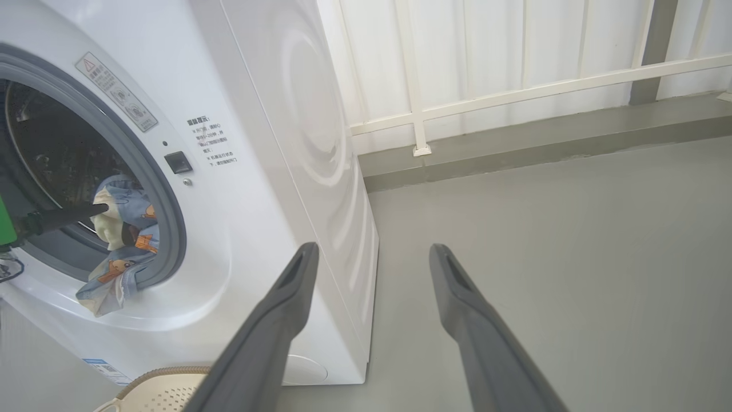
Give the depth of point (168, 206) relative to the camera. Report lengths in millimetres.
333 millimetres

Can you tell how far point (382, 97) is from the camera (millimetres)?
1148 millimetres

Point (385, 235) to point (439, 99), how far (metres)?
0.637 metres

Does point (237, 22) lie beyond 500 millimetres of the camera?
no

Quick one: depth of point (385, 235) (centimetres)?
91.0 centimetres

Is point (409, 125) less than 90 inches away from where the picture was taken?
yes

